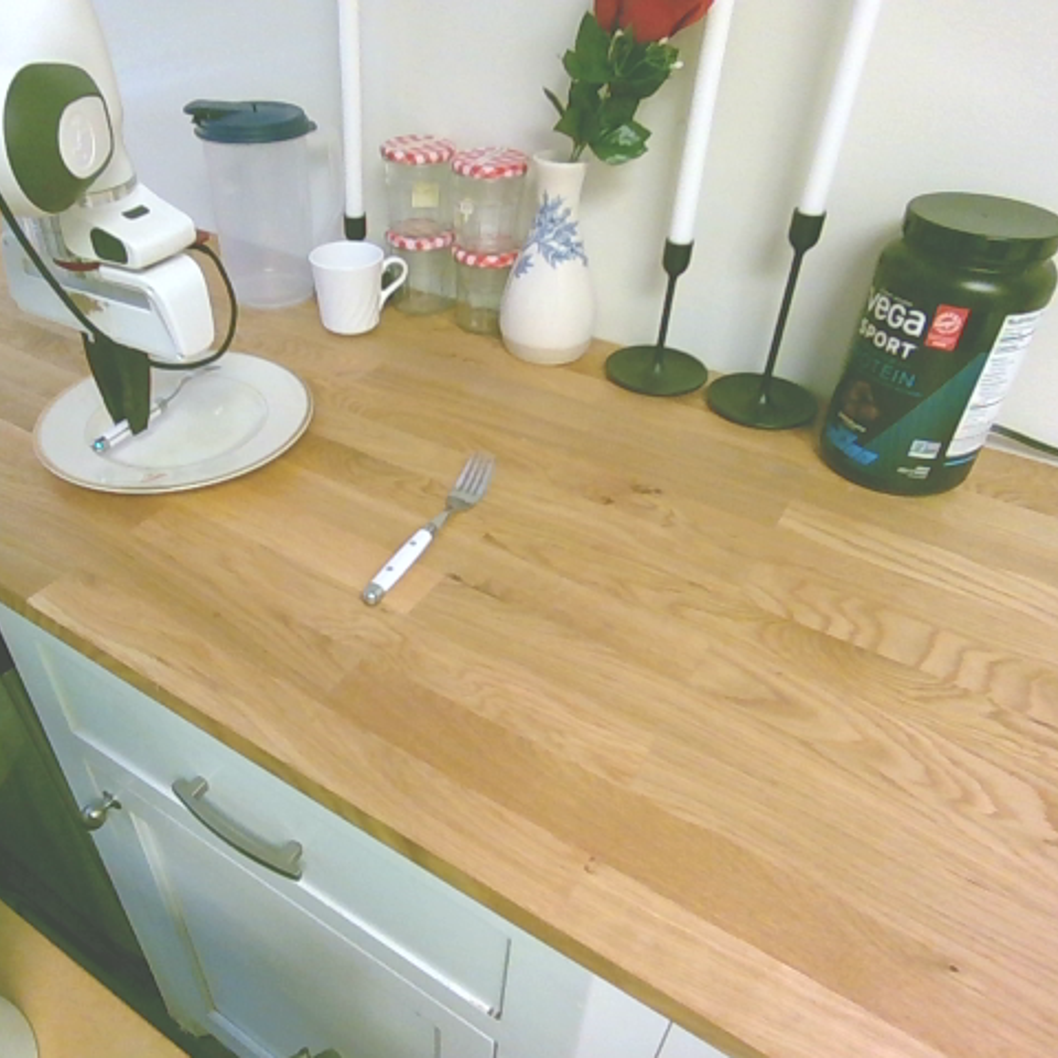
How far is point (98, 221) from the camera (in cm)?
61.8
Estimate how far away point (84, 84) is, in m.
0.54
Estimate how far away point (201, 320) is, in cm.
66.9
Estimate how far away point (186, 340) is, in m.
0.66
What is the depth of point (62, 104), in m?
0.52
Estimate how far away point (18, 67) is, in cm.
50.3
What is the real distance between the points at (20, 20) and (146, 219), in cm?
14.1
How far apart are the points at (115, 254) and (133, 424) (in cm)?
18.2
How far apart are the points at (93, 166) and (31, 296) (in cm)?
20.6
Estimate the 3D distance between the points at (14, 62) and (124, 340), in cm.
22.3
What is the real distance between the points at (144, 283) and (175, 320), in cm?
3.4
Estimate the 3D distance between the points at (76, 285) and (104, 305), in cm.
3.3
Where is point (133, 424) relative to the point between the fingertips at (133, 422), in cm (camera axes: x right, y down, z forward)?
0.6, 0.4, -1.8
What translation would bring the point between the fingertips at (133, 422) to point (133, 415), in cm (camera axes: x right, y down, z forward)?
0.8, -0.3, -2.3
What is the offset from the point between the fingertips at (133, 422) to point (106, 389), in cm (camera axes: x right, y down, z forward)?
-1.4, -2.6, -2.7
